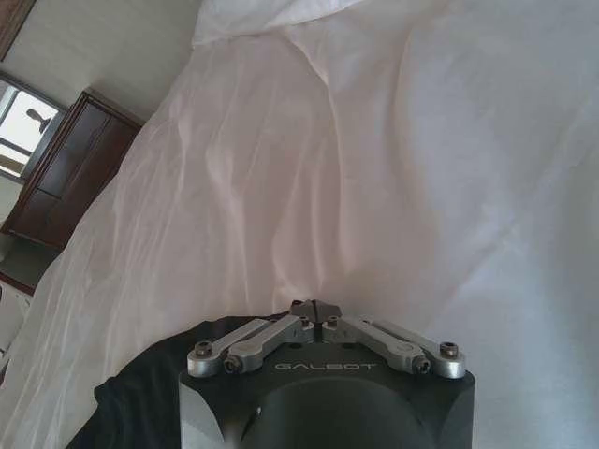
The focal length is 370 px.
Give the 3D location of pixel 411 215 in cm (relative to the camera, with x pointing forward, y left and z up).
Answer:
(21.1, -6.7, 0.7)

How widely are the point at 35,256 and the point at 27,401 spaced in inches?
96.52

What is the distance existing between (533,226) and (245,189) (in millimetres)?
293

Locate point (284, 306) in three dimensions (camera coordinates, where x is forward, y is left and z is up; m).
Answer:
(0.274, 0.007, -0.059)

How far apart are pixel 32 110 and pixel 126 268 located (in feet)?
9.22

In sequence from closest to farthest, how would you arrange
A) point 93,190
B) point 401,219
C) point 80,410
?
point 401,219 → point 80,410 → point 93,190

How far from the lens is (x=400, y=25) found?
1.070 ft

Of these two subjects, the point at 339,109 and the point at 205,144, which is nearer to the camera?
the point at 339,109

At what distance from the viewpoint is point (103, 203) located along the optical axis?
3.704 feet

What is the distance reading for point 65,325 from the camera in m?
0.75

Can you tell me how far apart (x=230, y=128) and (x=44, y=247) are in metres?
3.01

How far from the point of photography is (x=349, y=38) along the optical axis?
38.8 centimetres

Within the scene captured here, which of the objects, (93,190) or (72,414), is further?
(93,190)

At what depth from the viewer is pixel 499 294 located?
0.16 m

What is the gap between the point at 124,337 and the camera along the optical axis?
48.1cm

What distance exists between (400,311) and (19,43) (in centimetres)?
334.8

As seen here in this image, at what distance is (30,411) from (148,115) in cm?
276.2

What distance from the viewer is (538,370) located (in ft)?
0.47

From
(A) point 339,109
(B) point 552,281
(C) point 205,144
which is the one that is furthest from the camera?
(C) point 205,144

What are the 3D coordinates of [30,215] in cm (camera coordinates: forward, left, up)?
(255.2, 186.0, 8.7)

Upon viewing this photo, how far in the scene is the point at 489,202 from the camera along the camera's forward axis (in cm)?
18.4

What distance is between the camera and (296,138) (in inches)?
14.43

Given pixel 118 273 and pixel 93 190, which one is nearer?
pixel 118 273
